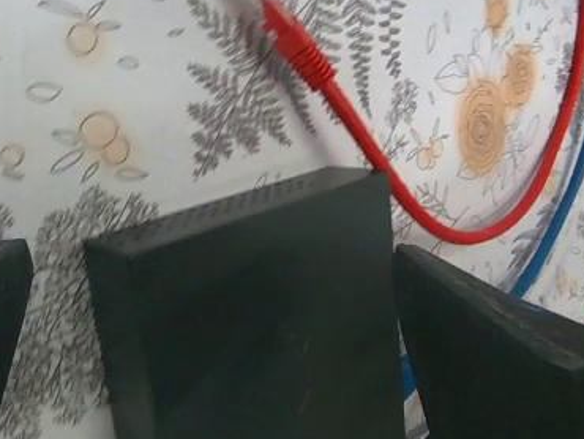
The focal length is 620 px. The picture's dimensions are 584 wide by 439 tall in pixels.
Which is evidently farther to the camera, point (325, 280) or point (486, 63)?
point (486, 63)

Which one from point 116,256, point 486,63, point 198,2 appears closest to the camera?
point 116,256

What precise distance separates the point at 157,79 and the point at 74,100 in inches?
1.02

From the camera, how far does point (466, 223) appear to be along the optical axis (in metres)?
0.295

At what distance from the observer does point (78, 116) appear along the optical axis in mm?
154

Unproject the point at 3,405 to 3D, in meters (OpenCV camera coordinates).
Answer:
(-0.072, 0.047, 0.150)

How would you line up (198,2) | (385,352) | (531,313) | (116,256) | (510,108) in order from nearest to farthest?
(531,313) → (116,256) → (198,2) → (385,352) → (510,108)

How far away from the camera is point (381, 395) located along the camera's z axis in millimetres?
220

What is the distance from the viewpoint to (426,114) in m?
0.264

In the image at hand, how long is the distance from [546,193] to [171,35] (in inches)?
9.84

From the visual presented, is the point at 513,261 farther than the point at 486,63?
Yes

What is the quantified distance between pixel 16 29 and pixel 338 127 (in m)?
0.120

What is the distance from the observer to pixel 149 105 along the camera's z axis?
6.65 inches

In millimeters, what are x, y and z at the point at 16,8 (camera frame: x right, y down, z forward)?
(-66, -51, 139)

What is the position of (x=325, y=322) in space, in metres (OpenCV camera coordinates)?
(0.010, 0.032, 0.195)

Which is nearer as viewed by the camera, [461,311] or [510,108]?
[461,311]

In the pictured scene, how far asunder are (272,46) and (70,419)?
127mm

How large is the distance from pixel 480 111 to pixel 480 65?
0.021 meters

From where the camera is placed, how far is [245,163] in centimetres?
19.7

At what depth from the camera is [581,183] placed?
35.7 centimetres

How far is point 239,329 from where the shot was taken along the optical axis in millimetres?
170

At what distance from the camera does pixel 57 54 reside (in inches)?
5.83
